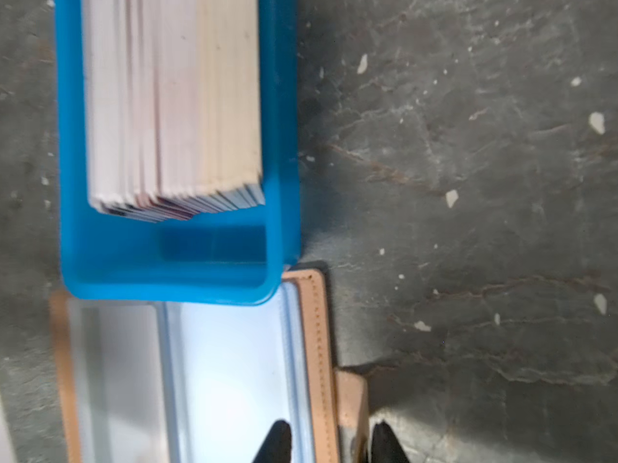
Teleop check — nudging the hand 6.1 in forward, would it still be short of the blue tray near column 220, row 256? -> No.
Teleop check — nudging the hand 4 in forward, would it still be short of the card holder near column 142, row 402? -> No.
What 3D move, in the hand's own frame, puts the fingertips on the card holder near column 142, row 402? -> 4 in to the left, 2 in down, 2 in forward.
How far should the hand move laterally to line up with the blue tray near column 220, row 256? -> 2 in to the left.
